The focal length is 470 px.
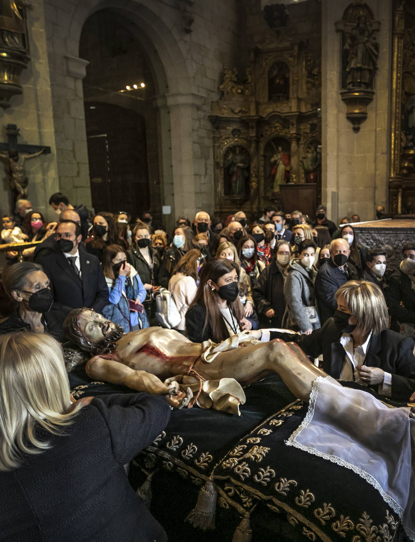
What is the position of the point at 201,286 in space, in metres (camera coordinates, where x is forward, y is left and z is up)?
(3.29, 0.04, -0.11)

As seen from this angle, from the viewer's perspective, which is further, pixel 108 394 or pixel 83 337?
pixel 83 337

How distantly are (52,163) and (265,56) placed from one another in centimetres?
943

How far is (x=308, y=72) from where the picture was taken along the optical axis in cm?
1502

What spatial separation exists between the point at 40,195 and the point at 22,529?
8312mm

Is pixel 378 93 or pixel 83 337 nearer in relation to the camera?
pixel 83 337

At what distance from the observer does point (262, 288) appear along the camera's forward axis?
5204 millimetres

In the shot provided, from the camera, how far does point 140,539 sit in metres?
1.64

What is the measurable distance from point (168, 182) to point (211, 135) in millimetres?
2175

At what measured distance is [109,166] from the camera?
46.5 ft

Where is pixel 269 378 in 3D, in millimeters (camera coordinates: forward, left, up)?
(2560, -332, -577)

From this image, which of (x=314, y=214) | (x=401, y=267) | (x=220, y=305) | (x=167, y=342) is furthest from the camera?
(x=314, y=214)

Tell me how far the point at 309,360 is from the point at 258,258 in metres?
3.74

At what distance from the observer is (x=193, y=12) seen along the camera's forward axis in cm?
1358

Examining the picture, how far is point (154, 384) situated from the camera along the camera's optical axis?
2264 mm

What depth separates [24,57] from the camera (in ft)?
26.8

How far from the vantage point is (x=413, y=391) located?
8.27 ft

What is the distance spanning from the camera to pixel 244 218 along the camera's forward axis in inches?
356

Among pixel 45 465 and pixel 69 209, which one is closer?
pixel 45 465

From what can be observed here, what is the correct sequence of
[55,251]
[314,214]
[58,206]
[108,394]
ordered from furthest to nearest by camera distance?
[314,214] > [58,206] > [55,251] > [108,394]

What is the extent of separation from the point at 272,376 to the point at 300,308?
2023 mm

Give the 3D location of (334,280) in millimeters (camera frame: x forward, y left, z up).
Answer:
(4577, -1221, -87)

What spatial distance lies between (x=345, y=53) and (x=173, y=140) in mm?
5241
